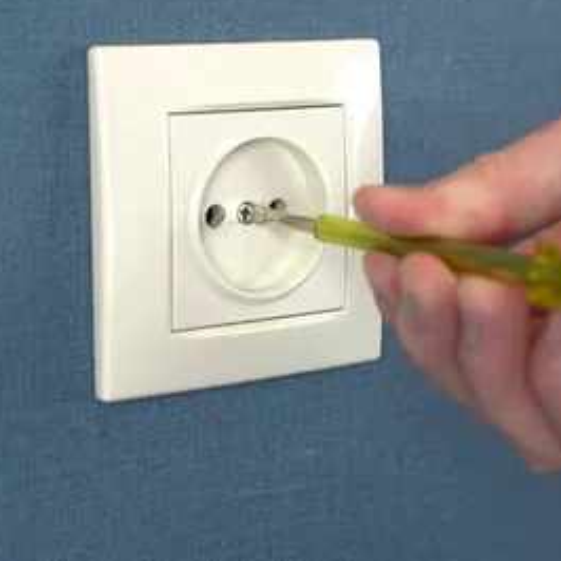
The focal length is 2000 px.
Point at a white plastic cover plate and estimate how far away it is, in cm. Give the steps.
Pixel: (195, 197)
Edge pixels: (195, 387), (258, 45)
Size in pixels = sqrt((258 - 195)^2 + (387 - 45)^2) = 348 px
Actual size ≈ 8.5 cm
Distance = focal length * actual size / size in pixels = 2000 * 8.5 / 348 = 48.9 cm
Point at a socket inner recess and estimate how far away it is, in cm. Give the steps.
Pixel: (268, 241)
Edge pixels: (249, 298), (271, 140)
Size in pixels = sqrt((271 - 249)^2 + (298 - 140)^2) = 160 px
Actual size ≈ 4.0 cm
Distance = focal length * actual size / size in pixels = 2000 * 4.0 / 160 = 50.0 cm
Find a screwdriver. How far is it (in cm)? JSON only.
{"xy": [536, 273], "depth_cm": 41.3}
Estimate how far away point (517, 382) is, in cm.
45.5
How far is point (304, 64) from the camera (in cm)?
49.8
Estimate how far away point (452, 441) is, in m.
0.549
